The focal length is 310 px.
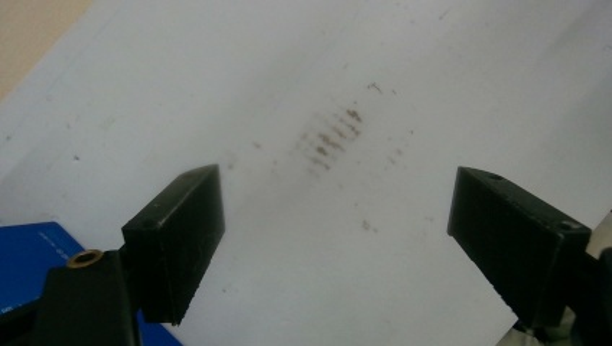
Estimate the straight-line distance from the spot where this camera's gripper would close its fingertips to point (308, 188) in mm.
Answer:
178

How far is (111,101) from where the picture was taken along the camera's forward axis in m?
0.296

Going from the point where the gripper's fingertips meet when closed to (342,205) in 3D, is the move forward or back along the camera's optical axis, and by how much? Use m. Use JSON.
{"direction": "forward", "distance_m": 0.177}

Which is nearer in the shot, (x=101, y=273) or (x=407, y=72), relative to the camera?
(x=101, y=273)

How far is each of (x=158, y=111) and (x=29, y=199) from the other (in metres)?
0.146

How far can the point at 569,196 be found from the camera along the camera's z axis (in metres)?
0.290

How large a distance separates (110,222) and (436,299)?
31.1cm

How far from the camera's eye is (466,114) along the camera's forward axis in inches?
11.55

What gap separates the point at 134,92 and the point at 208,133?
0.081 m

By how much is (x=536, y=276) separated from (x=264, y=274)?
0.247 metres

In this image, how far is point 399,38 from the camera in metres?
0.297

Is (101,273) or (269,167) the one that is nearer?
(101,273)

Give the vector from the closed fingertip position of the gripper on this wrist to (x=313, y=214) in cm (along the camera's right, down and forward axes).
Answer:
(-0.3, 3.0, 17.7)

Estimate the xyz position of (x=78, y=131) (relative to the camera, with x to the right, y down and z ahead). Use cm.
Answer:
(-21.7, -3.9, 29.5)

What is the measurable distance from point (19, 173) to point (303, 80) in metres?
0.283

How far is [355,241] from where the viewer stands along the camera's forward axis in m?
0.289

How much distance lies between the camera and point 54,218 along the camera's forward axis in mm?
292

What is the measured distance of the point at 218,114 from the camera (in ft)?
0.968

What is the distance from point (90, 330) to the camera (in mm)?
49

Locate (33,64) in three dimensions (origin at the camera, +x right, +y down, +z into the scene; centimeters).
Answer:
(-26.2, -10.5, 29.9)

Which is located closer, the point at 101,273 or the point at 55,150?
the point at 101,273

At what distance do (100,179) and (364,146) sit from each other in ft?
0.821

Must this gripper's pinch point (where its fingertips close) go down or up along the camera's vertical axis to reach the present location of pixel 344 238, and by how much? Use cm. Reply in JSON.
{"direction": "down", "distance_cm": 5.3}

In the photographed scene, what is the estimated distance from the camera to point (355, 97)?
0.967ft

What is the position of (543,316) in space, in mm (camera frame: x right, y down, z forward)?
(53, 32, 70)
